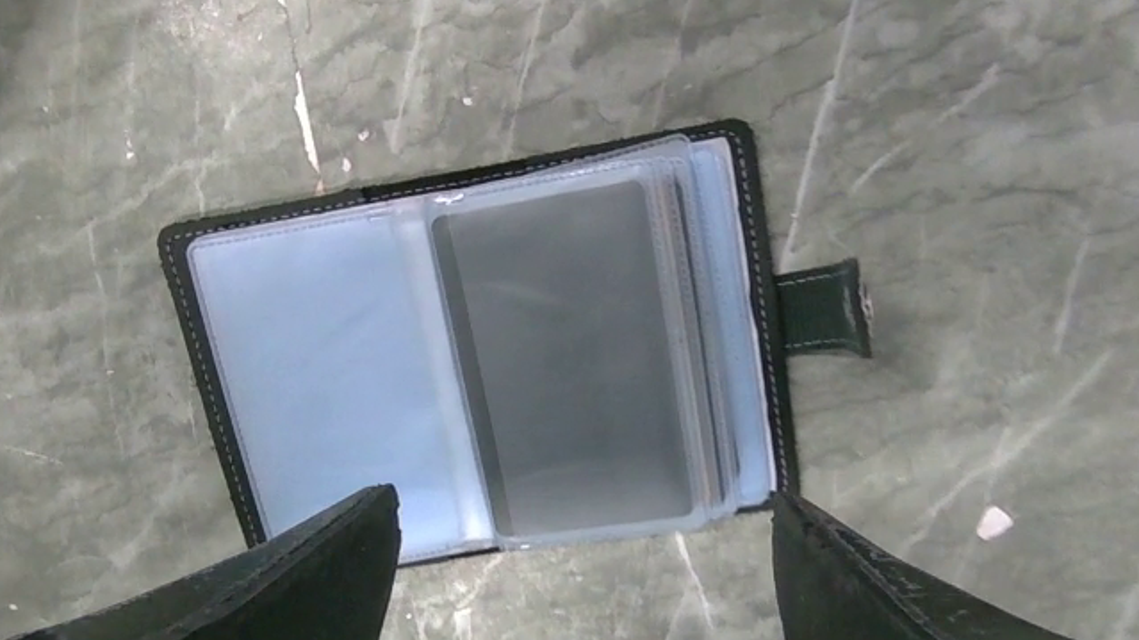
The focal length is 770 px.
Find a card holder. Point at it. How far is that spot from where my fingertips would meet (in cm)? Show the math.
Where the fingertips would meet: at (583, 505), depth ≈ 14.9 cm
Card holder: at (487, 337), depth ≈ 19.7 cm
Forward = object depth - fingertip depth = 19.7 - 14.9 = 4.8 cm
Right of the fingertips ≈ -2.6 cm
Down from the fingertips ≈ -3.7 cm
Total distance = √(forward² + right² + down²) = √(4.8² + (-2.6)² + (-3.7)²) = 6.6 cm
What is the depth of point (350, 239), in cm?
19.6
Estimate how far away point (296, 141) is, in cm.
20.1
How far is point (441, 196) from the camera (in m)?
0.193
